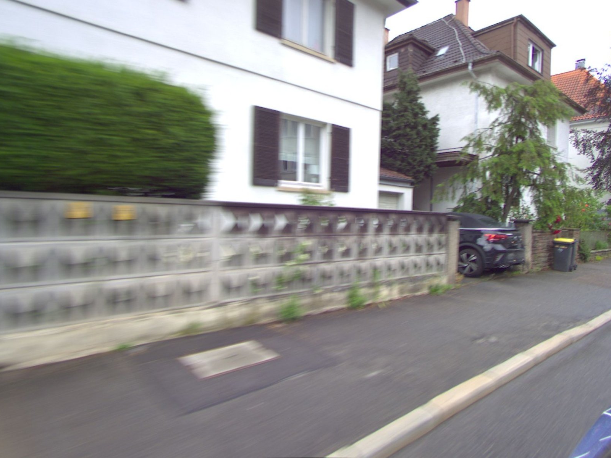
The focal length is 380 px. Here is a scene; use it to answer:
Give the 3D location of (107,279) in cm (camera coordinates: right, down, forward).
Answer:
(-191, 47, 370)

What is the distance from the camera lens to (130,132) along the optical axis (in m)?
3.66

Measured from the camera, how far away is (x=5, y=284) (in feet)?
10.5

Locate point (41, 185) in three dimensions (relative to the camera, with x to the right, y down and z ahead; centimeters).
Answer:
(-230, -37, 334)

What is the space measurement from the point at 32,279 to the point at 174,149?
5.60 ft

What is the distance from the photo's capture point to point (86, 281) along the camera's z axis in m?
3.59

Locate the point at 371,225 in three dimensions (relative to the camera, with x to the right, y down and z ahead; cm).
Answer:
(108, -6, 610)

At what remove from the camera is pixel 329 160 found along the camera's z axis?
31.1ft

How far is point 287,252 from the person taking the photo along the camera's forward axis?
16.6 ft

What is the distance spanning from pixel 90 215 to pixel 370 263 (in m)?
4.03

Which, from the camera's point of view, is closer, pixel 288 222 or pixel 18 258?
pixel 18 258

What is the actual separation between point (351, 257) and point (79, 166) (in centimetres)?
377

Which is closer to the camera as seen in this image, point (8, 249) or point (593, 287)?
point (8, 249)

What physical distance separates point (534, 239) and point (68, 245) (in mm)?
10753

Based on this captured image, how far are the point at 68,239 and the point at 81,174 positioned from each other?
579mm

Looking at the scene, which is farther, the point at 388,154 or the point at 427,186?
the point at 427,186

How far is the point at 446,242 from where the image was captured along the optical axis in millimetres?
7528

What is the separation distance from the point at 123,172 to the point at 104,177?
0.17 m

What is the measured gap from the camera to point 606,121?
84.8ft

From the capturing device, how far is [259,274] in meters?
4.78

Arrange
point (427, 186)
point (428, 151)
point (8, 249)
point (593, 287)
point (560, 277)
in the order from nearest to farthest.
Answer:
point (8, 249)
point (593, 287)
point (560, 277)
point (428, 151)
point (427, 186)

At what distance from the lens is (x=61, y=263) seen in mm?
3453

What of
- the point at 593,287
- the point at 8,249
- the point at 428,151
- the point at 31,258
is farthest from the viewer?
the point at 428,151
